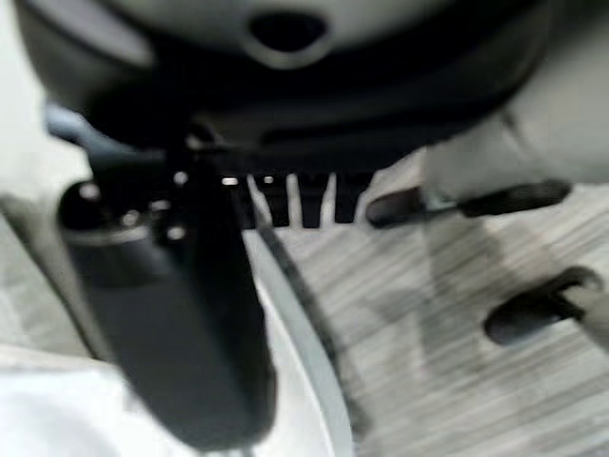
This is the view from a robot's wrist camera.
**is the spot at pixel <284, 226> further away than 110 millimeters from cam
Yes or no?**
yes

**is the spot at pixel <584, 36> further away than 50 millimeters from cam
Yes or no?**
yes

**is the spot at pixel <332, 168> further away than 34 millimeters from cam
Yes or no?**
yes

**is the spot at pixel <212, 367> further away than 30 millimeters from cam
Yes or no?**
yes

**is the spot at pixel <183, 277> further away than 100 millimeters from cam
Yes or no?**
no

